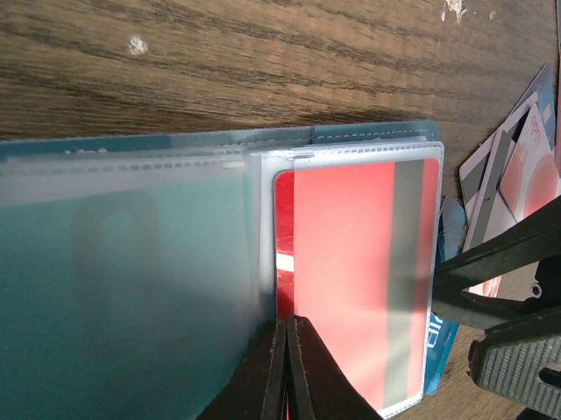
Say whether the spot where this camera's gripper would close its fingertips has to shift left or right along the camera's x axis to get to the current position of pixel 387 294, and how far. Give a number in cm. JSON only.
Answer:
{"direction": "right", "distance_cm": 3.1}

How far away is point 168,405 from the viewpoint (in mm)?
81

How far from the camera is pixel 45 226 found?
0.062 meters

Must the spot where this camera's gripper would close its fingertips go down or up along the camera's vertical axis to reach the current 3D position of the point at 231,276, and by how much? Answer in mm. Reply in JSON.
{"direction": "up", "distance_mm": 19}

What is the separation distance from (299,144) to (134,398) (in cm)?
7.4

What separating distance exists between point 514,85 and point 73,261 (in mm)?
203

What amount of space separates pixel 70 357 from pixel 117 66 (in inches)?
2.29

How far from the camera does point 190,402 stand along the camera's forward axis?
0.084m

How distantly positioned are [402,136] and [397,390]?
89mm

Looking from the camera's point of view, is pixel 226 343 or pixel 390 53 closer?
pixel 226 343

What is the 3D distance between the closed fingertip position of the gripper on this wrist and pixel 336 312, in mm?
16

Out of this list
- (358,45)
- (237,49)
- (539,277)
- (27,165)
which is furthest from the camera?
(539,277)

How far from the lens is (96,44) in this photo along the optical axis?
2.52 inches

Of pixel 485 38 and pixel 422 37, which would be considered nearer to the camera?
pixel 422 37

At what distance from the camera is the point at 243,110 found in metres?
0.084

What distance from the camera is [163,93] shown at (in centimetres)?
7.2

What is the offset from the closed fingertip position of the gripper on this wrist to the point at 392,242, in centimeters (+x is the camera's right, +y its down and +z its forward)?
(3.1, -2.6, 0.5)

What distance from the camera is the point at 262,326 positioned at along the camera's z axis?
0.085 meters

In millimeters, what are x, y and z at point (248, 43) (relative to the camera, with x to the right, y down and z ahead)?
(-9, -41, 82)

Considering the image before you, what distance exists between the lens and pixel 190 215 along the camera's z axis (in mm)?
75

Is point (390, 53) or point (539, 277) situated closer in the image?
point (390, 53)

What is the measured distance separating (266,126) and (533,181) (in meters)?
0.186

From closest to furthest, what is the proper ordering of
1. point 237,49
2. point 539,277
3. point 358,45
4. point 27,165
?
point 27,165, point 237,49, point 358,45, point 539,277

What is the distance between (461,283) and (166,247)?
103 millimetres

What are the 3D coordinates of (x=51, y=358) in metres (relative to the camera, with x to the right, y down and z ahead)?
(-0.045, 0.028, 0.065)

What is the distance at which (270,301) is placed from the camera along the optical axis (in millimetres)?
89

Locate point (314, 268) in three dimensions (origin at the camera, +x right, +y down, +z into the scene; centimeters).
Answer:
(0.8, 1.5, 9.0)
